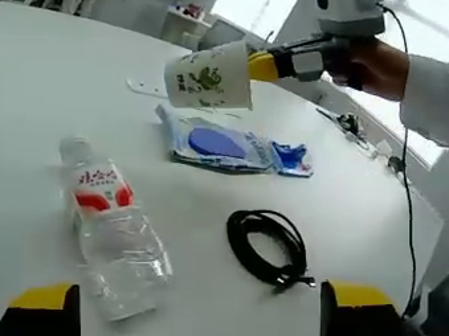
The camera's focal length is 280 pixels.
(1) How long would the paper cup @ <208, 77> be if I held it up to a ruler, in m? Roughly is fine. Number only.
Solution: 0.09
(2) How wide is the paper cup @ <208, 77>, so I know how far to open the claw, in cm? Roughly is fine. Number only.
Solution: 6
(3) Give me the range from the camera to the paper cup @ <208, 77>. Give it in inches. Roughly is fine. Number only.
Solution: 10
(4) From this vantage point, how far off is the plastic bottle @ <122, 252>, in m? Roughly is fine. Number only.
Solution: 0.18
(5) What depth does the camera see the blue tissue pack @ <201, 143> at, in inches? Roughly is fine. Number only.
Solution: 17
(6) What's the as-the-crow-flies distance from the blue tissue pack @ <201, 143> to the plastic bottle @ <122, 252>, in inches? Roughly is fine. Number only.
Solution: 11
